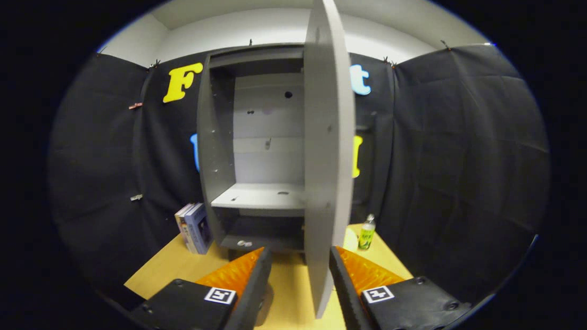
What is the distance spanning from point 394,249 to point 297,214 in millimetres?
762

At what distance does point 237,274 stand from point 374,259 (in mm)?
685

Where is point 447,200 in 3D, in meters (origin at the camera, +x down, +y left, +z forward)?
(0.179, -0.745, 0.583)

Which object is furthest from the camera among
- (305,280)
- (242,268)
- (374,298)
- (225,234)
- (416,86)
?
(416,86)

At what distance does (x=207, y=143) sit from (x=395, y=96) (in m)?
1.13

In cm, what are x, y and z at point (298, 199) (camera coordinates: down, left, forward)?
(13.2, -1.7, 57.6)

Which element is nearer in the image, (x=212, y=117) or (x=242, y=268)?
(x=242, y=268)

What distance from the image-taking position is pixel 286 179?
32.15 inches

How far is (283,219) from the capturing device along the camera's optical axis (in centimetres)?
77.1

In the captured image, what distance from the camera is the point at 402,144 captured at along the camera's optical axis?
0.91m

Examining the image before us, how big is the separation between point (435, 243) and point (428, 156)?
54.4 centimetres

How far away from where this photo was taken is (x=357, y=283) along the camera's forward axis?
74 millimetres

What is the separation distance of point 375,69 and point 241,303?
1.30 m

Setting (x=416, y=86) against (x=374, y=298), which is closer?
(x=374, y=298)

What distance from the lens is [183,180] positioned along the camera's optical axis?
857 millimetres

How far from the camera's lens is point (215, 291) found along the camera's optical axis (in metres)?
0.06

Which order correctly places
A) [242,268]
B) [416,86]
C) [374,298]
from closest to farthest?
[374,298], [242,268], [416,86]

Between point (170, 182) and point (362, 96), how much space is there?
127.4 cm

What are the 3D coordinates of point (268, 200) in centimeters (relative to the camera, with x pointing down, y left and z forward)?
(13.5, 8.5, 56.9)

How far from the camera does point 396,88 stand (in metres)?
0.90

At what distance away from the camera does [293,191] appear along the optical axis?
2.222 ft

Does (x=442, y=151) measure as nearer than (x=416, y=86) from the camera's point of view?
Yes

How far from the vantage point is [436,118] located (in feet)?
2.12
